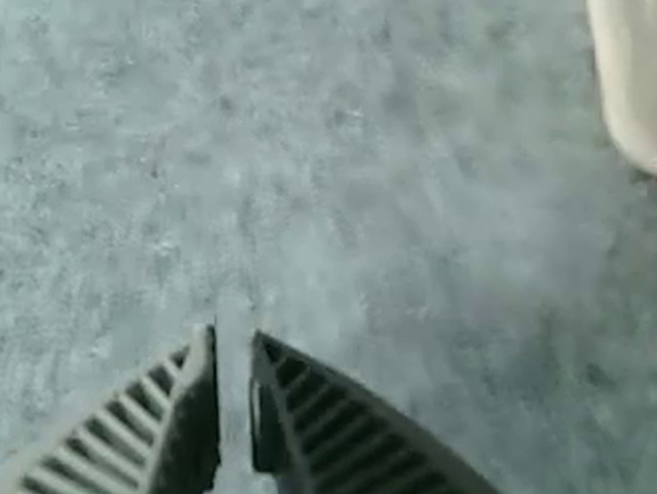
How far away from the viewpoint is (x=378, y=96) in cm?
23.5

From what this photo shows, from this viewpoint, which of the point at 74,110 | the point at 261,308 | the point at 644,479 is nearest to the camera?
the point at 644,479

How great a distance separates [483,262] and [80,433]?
0.130 meters

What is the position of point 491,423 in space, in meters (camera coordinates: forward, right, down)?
(0.198, 0.035, 0.038)

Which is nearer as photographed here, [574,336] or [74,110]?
[574,336]

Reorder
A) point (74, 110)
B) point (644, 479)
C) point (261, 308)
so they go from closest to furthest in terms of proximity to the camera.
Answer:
point (644, 479)
point (261, 308)
point (74, 110)

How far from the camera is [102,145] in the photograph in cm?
24.4

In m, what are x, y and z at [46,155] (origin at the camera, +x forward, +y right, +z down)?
(0.246, -0.078, -0.025)

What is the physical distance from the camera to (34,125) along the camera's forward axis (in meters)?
0.251

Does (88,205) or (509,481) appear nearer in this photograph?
(509,481)

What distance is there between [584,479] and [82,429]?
123 mm

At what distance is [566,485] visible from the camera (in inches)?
7.53

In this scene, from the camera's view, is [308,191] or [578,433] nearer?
[578,433]

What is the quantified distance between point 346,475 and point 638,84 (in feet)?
0.456

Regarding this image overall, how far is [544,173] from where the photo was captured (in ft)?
0.719

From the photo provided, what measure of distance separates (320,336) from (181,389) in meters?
0.101

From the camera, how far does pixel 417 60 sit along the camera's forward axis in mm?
238

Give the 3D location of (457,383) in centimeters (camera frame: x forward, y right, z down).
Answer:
(20.3, 2.9, 3.0)

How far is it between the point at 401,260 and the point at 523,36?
2.77 inches

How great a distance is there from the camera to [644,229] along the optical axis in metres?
0.209

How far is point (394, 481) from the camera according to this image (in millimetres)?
98

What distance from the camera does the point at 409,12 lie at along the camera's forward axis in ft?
0.800

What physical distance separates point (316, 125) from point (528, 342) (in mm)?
78
